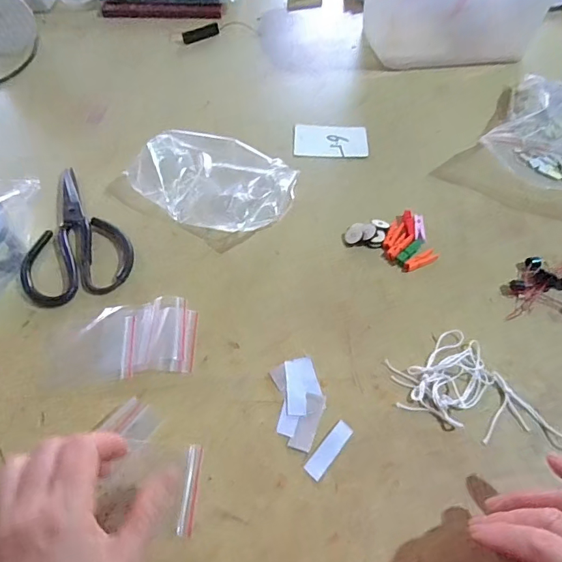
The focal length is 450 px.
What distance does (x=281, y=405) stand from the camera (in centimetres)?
36.4

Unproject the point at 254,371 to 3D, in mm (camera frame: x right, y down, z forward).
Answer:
(-22, 77, 383)

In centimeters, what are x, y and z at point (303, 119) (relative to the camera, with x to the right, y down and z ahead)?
(3.0, -21.3, 59.4)

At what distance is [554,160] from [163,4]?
656 millimetres

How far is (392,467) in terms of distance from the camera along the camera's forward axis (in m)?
0.339

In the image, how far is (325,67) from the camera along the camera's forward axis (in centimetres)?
67.3

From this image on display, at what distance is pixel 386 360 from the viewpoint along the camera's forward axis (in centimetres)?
39.0

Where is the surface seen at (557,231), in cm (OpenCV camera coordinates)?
(29.3, -5.2, 47.8)

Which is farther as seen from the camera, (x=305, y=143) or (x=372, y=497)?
(x=305, y=143)

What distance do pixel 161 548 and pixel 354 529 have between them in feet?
0.435

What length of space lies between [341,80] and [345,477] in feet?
1.772

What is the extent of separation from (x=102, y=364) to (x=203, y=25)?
59.7 centimetres

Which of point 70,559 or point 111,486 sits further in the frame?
point 111,486

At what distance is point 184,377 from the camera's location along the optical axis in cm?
37.9

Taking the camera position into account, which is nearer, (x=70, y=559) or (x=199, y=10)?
(x=70, y=559)

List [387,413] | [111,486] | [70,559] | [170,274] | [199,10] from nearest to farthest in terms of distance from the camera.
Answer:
[70,559] → [111,486] → [387,413] → [170,274] → [199,10]

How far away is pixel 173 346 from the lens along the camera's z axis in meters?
0.387

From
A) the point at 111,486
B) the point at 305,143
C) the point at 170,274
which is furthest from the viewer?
the point at 305,143

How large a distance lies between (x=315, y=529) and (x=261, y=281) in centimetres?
21.7

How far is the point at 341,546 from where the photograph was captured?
1.007 feet

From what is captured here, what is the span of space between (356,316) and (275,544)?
198 millimetres

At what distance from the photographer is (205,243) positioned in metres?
0.466

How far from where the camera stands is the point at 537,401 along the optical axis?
0.371 m
